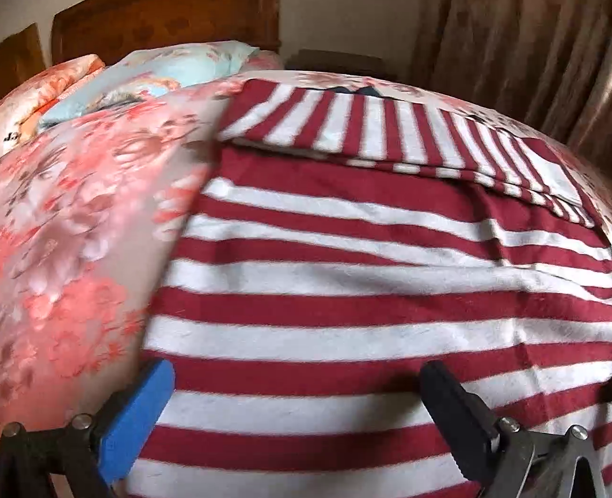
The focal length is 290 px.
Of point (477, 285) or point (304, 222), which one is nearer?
point (477, 285)

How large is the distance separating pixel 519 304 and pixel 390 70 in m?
1.464

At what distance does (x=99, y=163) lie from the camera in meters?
0.198

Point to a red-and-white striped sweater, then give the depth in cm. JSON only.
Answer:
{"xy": [370, 285], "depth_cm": 13.5}

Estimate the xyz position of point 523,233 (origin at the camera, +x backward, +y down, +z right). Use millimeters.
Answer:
(-168, -15, 157)

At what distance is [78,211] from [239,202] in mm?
122

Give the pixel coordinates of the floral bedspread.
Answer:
(38, 248)

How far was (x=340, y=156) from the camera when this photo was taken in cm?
19.5

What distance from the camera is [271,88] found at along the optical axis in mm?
273

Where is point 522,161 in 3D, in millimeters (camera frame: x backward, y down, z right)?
(-229, -95, 222)

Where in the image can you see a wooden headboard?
[165,5]

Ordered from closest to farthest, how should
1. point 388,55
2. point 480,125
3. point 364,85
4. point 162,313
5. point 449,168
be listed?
1. point 162,313
2. point 449,168
3. point 480,125
4. point 364,85
5. point 388,55

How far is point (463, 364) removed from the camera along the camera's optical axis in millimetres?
111

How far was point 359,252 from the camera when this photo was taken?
0.148m

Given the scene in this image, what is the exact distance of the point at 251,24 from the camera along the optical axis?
3.769 feet

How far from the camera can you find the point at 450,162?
19.5 cm

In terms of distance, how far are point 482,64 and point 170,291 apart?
1.118m

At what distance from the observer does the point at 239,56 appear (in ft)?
3.292

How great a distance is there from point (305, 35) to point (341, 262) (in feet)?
5.410

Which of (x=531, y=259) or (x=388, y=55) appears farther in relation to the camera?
(x=388, y=55)
